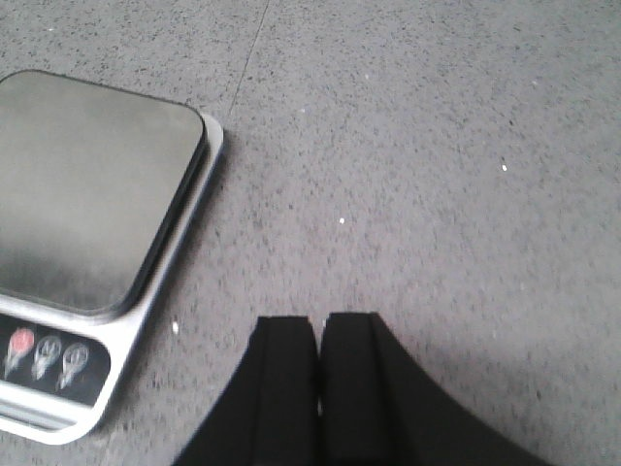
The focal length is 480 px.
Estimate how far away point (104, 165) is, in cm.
27.7
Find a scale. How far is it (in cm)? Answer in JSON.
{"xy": [107, 167], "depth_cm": 27.6}
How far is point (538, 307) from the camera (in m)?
0.29
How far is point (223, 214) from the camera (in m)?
0.31
